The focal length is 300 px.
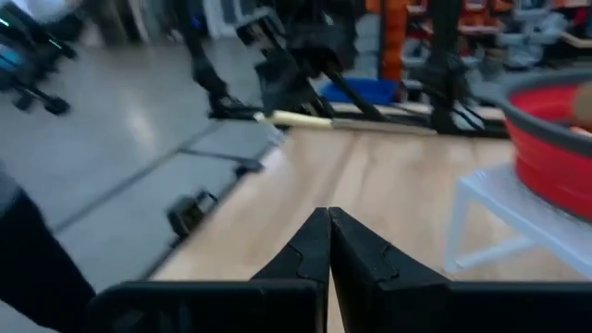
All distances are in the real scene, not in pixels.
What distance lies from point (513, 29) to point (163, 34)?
5.89 metres

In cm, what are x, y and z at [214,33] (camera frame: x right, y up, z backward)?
(-170.9, 275.1, -607.9)

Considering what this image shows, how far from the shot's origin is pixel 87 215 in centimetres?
194.8

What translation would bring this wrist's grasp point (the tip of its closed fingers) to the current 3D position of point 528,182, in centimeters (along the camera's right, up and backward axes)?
(19.3, 0.5, -15.0)

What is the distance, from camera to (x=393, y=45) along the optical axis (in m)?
2.46

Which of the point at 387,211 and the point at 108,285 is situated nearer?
the point at 387,211

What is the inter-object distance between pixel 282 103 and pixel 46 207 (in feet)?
8.02

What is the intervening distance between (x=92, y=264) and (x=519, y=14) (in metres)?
2.79

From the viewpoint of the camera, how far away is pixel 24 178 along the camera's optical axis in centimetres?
247.4

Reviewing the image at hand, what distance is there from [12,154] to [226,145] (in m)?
2.19

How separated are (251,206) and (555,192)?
1.326 feet

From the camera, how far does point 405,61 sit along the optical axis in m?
2.12

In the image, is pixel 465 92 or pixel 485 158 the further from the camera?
pixel 465 92

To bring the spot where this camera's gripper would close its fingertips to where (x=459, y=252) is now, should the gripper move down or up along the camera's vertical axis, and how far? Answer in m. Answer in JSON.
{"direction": "down", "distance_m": 0.094}

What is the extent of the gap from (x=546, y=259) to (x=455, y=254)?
109 millimetres

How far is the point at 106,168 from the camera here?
248.9 centimetres

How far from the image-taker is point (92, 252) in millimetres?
1647

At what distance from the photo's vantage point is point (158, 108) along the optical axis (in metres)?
3.74

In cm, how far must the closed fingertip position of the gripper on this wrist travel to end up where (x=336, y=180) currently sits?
45.6

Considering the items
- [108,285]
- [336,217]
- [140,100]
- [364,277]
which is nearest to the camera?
[364,277]

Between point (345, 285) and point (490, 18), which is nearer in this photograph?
point (345, 285)

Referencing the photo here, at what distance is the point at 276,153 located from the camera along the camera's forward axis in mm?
676

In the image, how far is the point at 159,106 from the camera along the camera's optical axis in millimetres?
3772

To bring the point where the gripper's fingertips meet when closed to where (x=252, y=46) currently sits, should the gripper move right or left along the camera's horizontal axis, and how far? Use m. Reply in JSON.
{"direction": "left", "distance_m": 0.069}

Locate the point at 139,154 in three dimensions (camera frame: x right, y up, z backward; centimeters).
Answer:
(-141.9, 11.6, -265.7)

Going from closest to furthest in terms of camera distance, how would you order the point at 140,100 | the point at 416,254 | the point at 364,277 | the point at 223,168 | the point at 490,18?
the point at 364,277 < the point at 416,254 < the point at 490,18 < the point at 223,168 < the point at 140,100

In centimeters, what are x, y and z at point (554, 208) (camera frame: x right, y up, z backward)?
(21.7, -3.4, -24.9)
